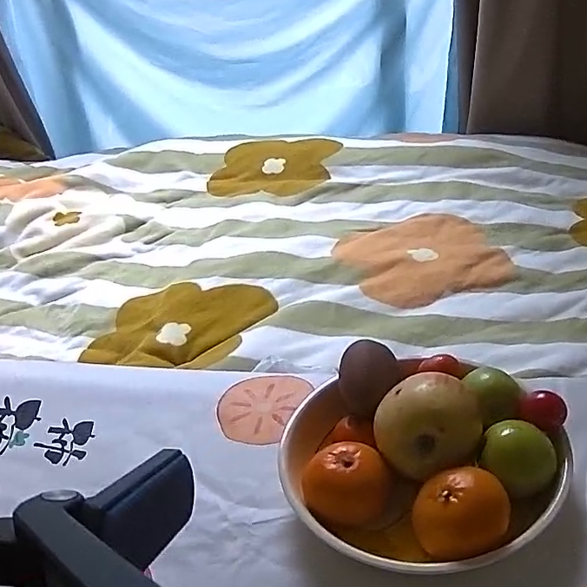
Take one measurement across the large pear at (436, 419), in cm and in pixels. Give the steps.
Actual span ≈ 7.2 cm
Edge pixels: (376, 443), (479, 404)
Apparent span = √((479 - 376)² + (443 - 404)²) = 110 px
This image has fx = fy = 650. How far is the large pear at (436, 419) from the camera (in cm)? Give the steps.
Distance = focal length · actual span / apparent span = 650 · 7.2 / 110 = 42.5 cm
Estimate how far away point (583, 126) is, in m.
1.576
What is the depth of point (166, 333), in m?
0.912
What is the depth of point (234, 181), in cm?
131.8
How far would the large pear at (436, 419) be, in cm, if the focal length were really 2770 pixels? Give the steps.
Distance = focal length · actual span / apparent span = 2770 · 7.2 / 110 = 181.3 cm
